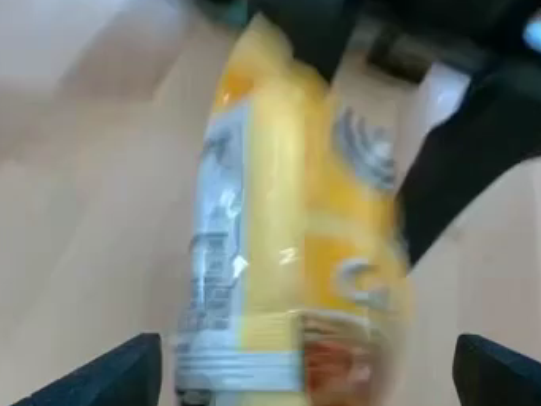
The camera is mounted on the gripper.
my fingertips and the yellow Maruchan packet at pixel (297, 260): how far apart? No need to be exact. ~2 cm.
